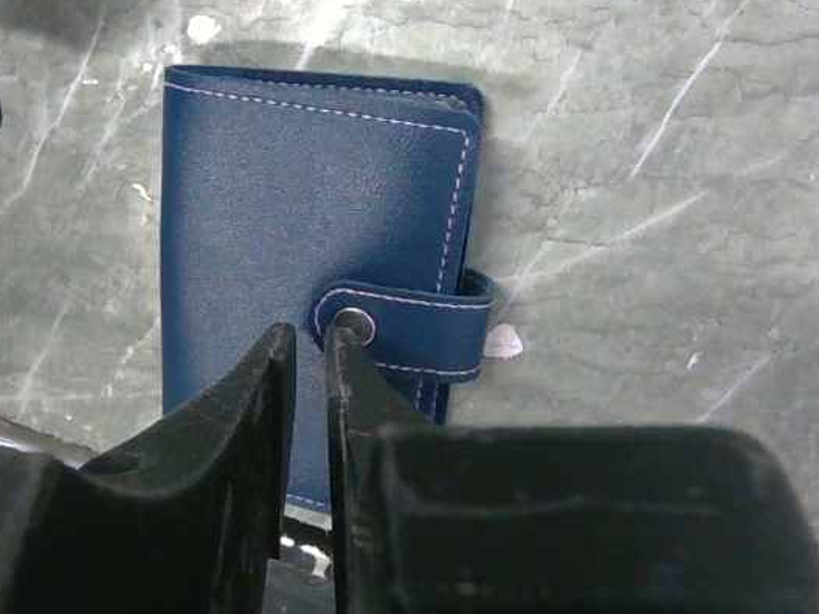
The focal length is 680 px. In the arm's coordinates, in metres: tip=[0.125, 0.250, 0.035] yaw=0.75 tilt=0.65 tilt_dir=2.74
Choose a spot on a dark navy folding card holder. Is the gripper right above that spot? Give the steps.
Dark navy folding card holder: at (317, 185)
Going straight down, the gripper lands at: (348, 302)
Error right in the picture ≈ -0.002 m
Error up in the picture ≈ 0.033 m
Picture right, in the arm's axes = (cos(yaw), sin(yaw)) = (cos(0.75), sin(0.75)) = (0.732, 0.682)
Picture up, in the arm's axes = (-sin(yaw), cos(yaw)) = (-0.682, 0.732)
Move = error right · picture right + error up · picture up = -0.002 · (0.732, 0.682) + 0.033 · (-0.682, 0.732) = (-0.024, 0.023) m
Goal = tip + move = (0.125, 0.250) + (-0.024, 0.023) = (0.101, 0.273) m
Length of the move = √((-0.024)² + 0.023²) = 0.033 m
Lined up (within 0.02 m)? 0.033 ≥ 0.02, so no
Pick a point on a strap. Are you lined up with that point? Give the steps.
Strap: at (431, 326)
Going straight down, the gripper lands at: (348, 302)
Error right in the picture ≈ 0.025 m
Error up in the picture ≈ 0.003 m
Picture right, in the arm's axes = (cos(yaw), sin(yaw)) = (cos(0.75), sin(0.75)) = (0.732, 0.682)
Picture up, in the arm's axes = (-sin(yaw), cos(yaw)) = (-0.682, 0.732)
Move = error right · picture right + error up · picture up = 0.025 · (0.732, 0.682) + 0.003 · (-0.682, 0.732) = (0.016, 0.019) m
Goal = tip + move = (0.125, 0.250) + (0.016, 0.019) = (0.141, 0.269) m
Length of the move = √(0.016² + 0.019²) = 0.025 m
Lined up (within 0.02 m)? 0.025 ≥ 0.02, so no
